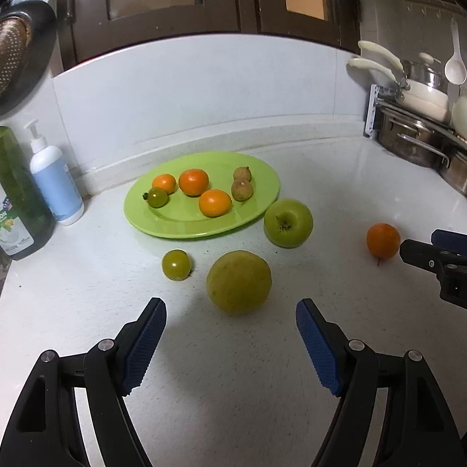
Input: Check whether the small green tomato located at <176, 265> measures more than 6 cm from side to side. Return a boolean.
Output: false
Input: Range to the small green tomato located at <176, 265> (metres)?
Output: The depth is 0.193 m.
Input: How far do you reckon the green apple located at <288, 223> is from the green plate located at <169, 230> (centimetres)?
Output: They're about 12.4 cm apart.
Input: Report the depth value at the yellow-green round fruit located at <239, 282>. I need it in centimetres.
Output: 15.1 cm from the camera.
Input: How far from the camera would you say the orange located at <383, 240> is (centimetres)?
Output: 18.3 cm, roughly.
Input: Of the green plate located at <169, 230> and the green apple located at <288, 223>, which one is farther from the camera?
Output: That's the green plate.
